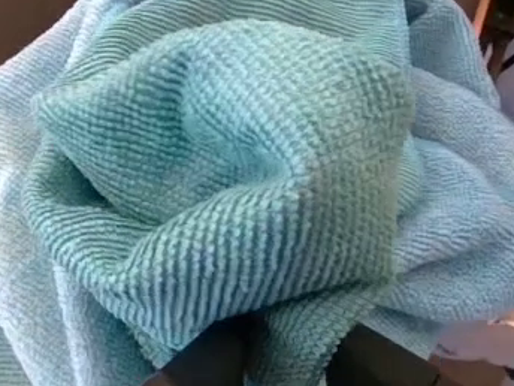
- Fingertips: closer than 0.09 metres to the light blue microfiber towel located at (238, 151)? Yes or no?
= Yes
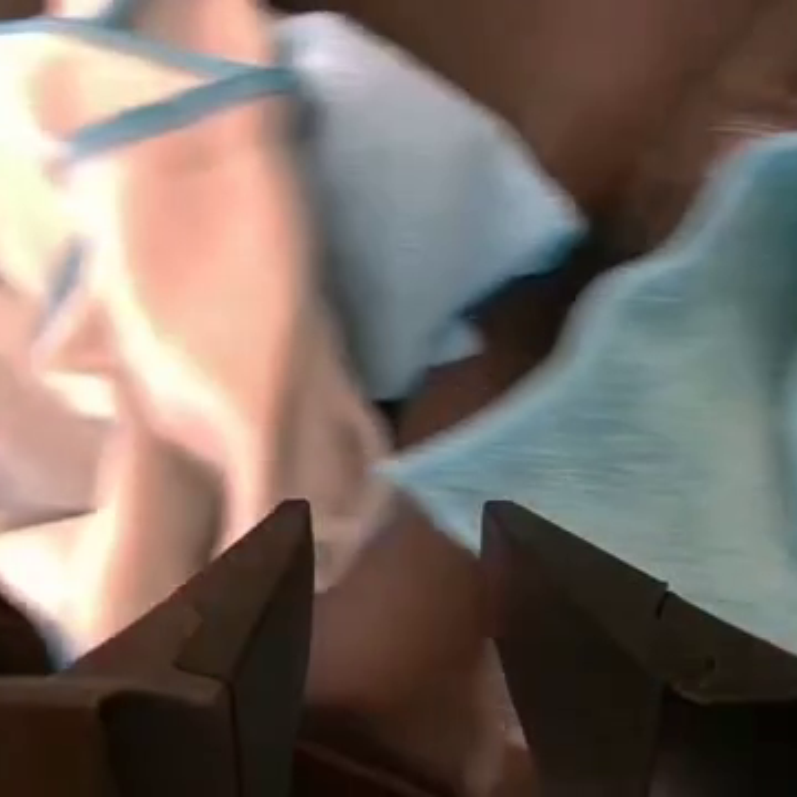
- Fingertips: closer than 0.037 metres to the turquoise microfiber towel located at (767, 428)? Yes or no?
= No
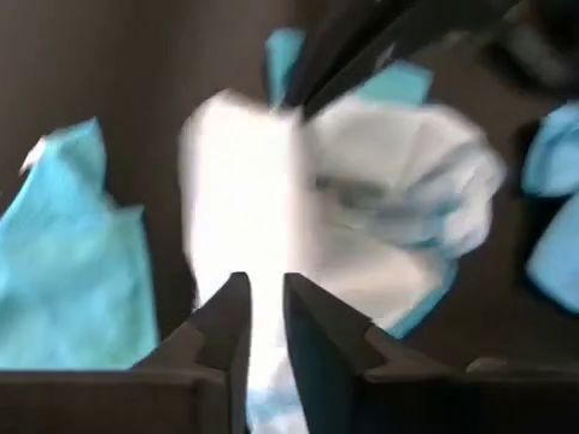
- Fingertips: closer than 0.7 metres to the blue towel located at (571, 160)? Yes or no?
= Yes
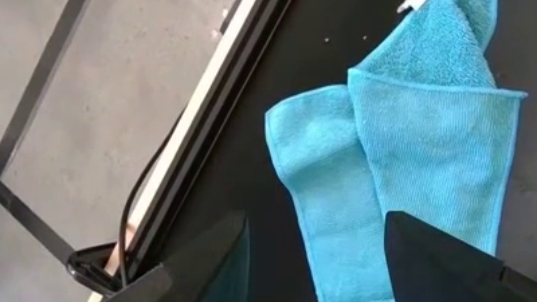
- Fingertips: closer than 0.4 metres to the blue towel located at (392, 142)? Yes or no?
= Yes
